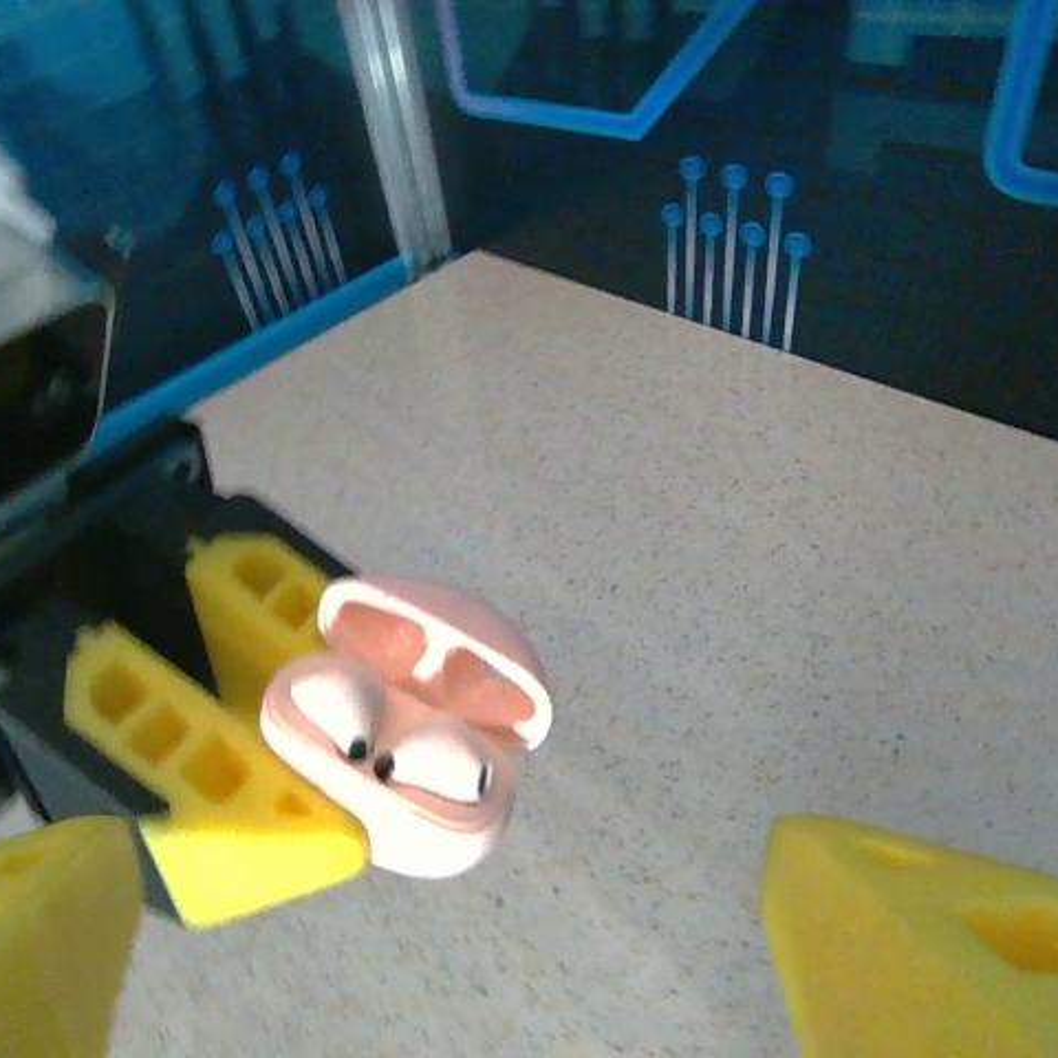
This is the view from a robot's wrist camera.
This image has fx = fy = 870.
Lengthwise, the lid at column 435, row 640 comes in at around 4 cm.
